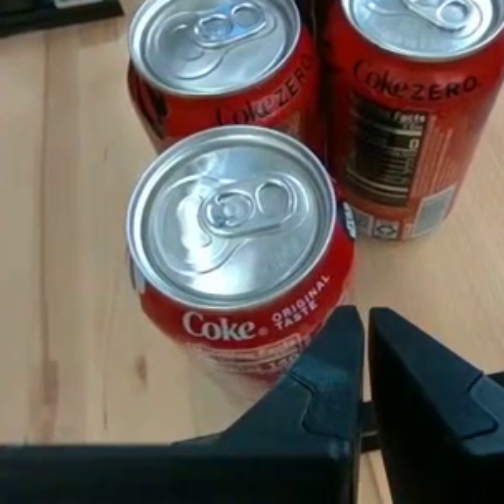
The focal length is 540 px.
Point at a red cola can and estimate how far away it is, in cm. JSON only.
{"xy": [420, 37], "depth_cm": 16.5}
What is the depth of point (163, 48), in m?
0.165
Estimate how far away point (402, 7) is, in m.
0.170
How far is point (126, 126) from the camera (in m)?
0.484
